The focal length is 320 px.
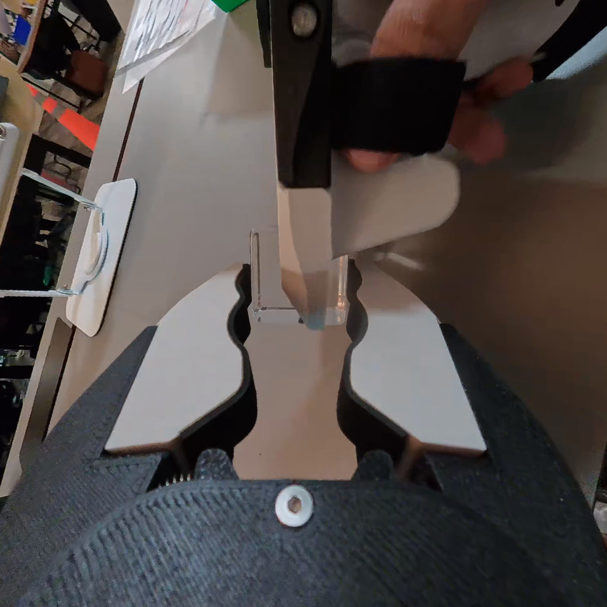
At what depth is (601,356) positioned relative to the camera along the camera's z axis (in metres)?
0.117

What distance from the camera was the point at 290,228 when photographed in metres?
0.094

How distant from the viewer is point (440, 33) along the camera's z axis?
77 millimetres

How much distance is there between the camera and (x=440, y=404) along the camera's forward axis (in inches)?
2.80

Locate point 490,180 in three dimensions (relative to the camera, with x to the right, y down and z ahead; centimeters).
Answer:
(8.8, -5.8, 14.8)

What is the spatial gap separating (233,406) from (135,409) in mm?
21

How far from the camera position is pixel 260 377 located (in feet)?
0.732

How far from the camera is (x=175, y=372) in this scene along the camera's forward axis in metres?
0.079

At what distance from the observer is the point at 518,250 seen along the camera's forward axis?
13.7cm

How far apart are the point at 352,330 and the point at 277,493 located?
0.060m

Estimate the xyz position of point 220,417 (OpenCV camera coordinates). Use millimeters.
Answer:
(-18, 24, 69)

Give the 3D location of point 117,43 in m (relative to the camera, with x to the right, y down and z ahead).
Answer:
(-2.098, -2.932, 3.409)

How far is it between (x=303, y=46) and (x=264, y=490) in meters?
0.092

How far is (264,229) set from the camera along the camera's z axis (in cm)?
23.9

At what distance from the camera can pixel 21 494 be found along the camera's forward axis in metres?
0.056

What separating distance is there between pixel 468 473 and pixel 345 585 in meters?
0.030

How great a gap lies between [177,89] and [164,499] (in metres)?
0.476

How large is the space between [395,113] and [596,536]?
0.313 ft
